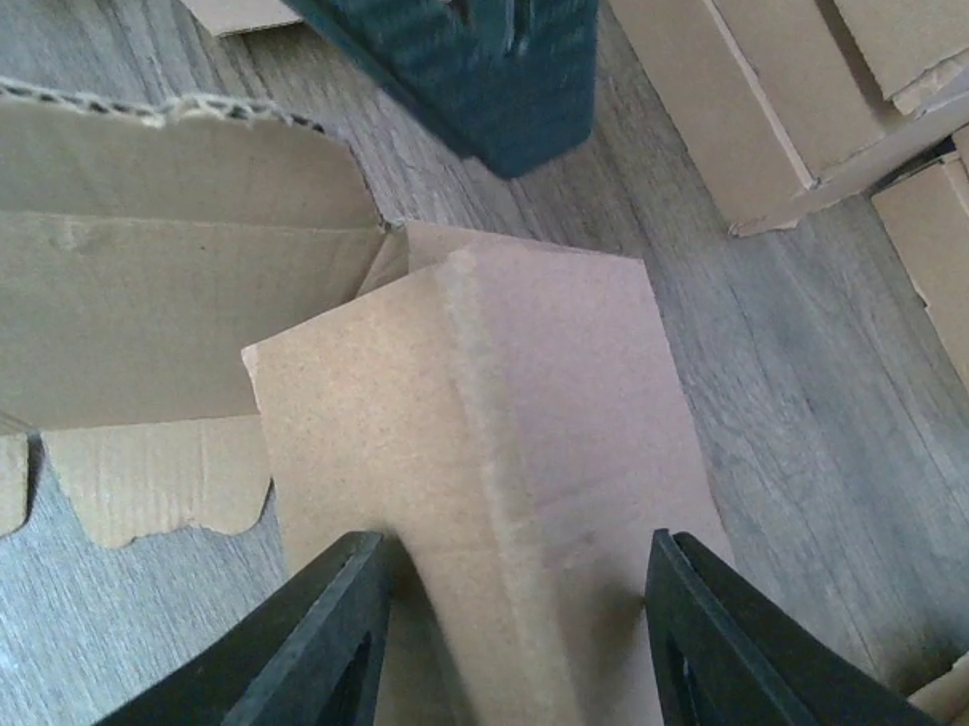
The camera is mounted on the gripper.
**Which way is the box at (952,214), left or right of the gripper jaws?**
right

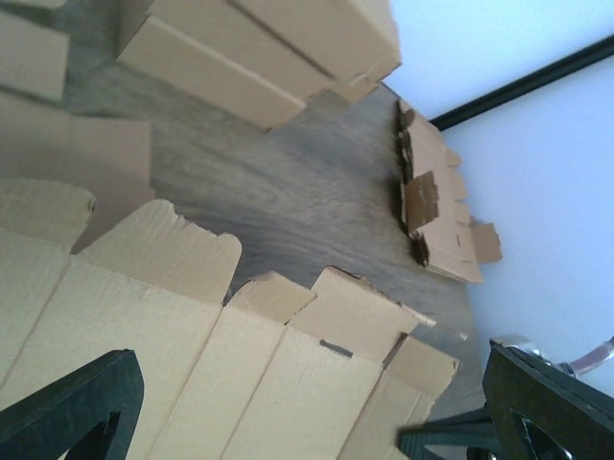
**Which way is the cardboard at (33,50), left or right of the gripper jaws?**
left

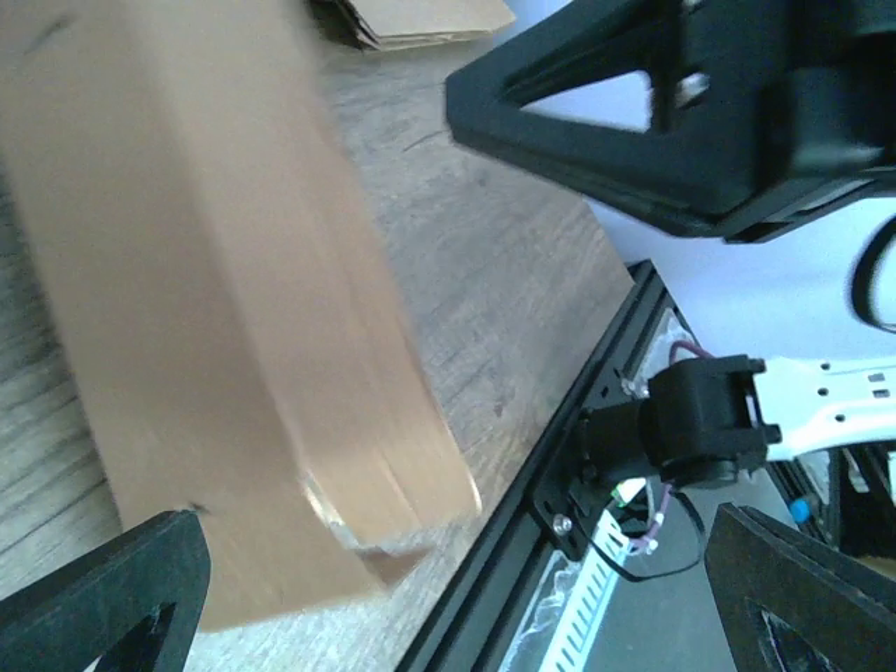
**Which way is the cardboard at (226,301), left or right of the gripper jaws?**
left

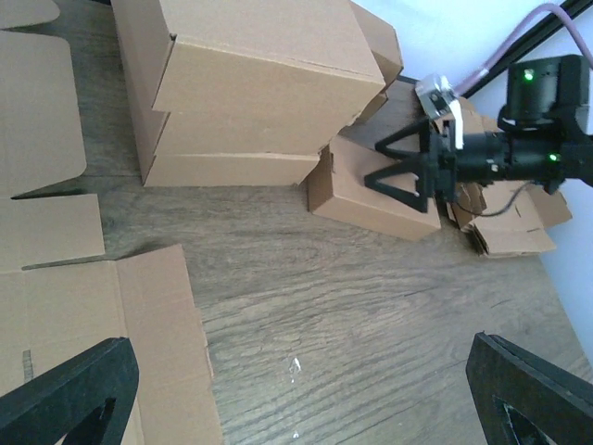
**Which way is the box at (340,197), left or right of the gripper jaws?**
right

